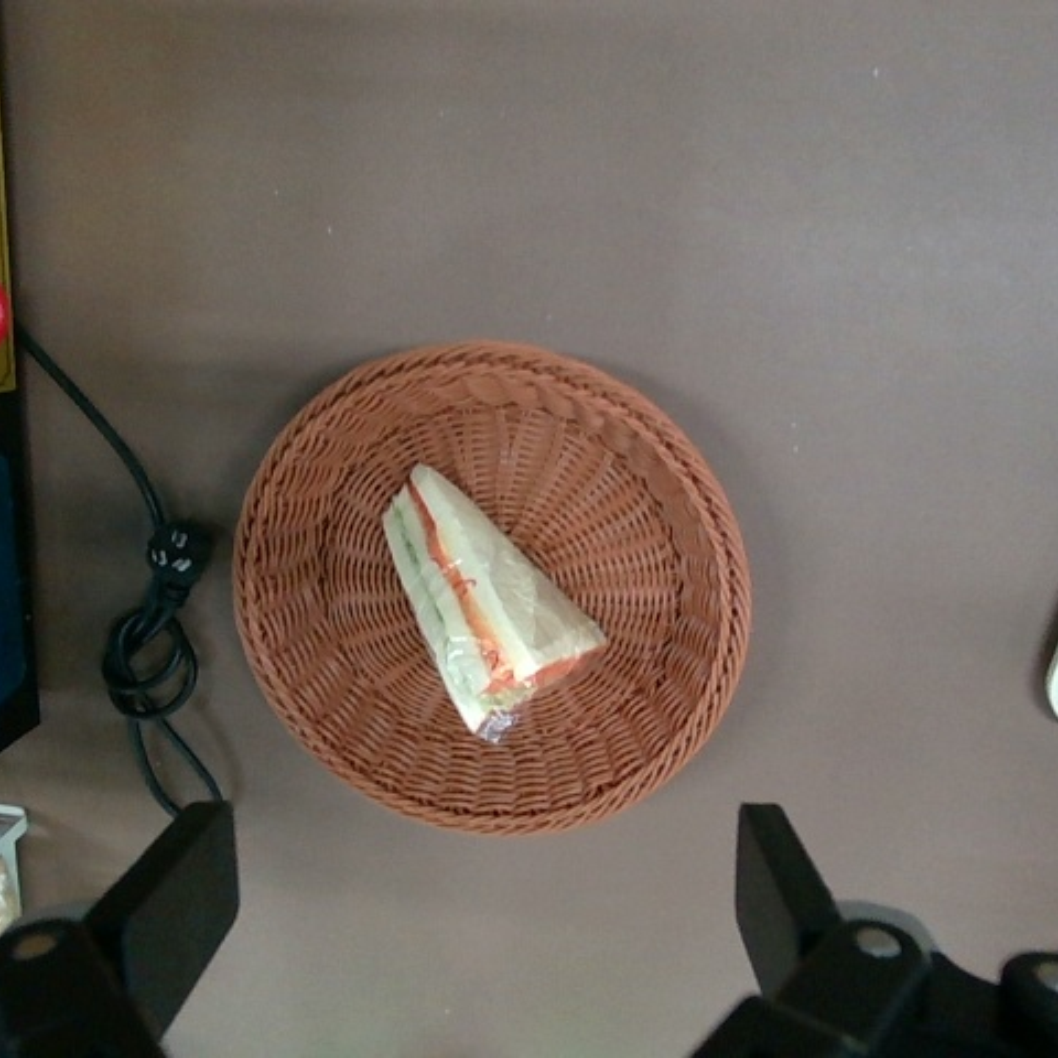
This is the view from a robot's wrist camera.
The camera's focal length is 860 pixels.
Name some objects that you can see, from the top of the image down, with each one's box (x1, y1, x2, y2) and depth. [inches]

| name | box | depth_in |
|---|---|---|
| brown wicker basket | [234, 342, 749, 833] | 19.5 |
| wrapped sandwich | [384, 465, 606, 743] | 16.6 |

